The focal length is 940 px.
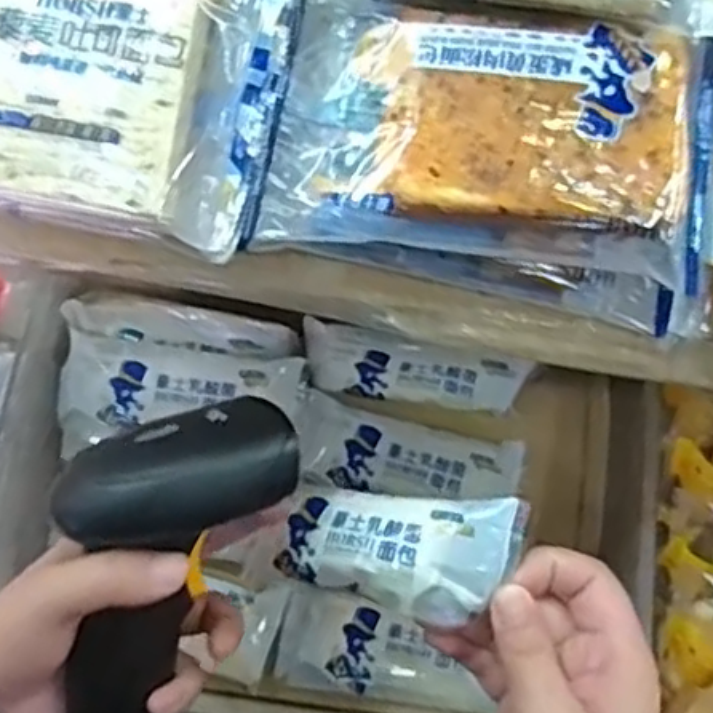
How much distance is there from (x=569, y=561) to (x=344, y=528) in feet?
0.28

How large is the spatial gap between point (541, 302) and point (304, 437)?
0.623 feet

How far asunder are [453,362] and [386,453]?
0.06 m

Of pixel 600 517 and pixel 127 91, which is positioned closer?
pixel 127 91

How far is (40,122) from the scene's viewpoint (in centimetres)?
31.5

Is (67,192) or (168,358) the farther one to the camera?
(168,358)

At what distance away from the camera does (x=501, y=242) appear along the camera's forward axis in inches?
13.09

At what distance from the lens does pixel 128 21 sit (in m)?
0.32

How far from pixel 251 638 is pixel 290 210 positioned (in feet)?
0.77

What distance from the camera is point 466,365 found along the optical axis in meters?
0.48

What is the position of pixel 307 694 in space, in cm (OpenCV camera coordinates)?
(-2.4, 16.4, 47.1)

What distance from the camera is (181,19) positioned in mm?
314

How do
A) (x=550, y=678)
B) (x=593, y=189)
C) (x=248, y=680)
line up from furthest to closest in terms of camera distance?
(x=248, y=680), (x=550, y=678), (x=593, y=189)

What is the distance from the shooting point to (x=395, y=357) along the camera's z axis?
48.2cm

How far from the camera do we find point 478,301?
0.35 m

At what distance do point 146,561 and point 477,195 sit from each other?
17.5cm

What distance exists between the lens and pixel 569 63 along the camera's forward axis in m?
0.32

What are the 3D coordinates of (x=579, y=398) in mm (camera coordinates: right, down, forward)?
(120, 22, 507)

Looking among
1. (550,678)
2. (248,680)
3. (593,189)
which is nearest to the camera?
(593,189)

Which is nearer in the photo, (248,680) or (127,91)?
(127,91)

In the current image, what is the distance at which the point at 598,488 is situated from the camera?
0.49 m

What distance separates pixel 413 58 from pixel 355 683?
300 mm

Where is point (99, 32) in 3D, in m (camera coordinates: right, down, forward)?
(-0.089, -0.112, 0.316)
